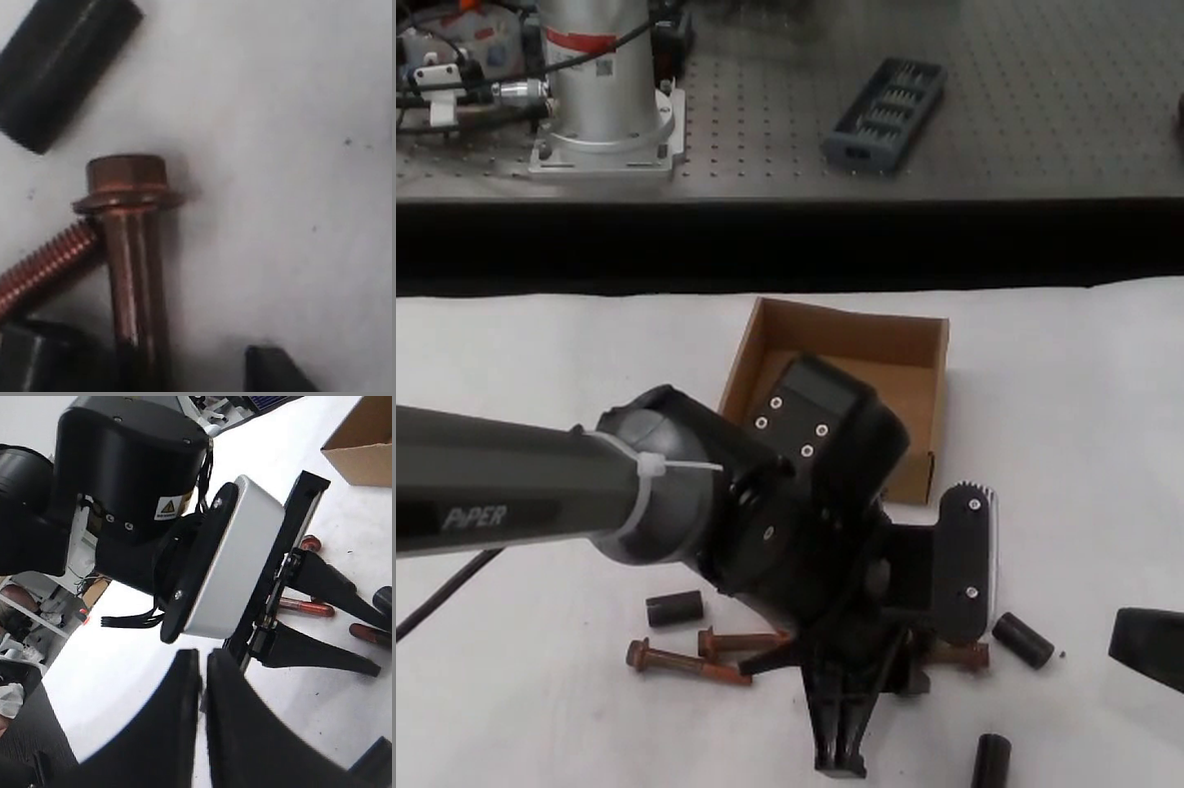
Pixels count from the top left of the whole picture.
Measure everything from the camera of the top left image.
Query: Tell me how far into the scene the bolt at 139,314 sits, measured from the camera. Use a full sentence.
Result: From the lens, the bolt at 139,314 is about 11.5 cm away.
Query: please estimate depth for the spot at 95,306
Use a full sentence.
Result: The spot at 95,306 is at a depth of 12.9 cm.
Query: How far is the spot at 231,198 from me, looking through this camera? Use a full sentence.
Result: The distance from the camera to the spot at 231,198 is 12.8 cm.
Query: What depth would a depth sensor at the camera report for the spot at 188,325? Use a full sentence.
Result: Along the camera's viewing axis, the spot at 188,325 is 12.7 cm out.
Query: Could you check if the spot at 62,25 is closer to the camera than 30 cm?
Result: yes
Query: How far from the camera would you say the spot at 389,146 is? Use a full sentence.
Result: From the viewpoint of this photo, the spot at 389,146 is 12.3 cm away.
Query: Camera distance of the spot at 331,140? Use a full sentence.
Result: Looking through the camera, the spot at 331,140 is about 12.6 cm away.
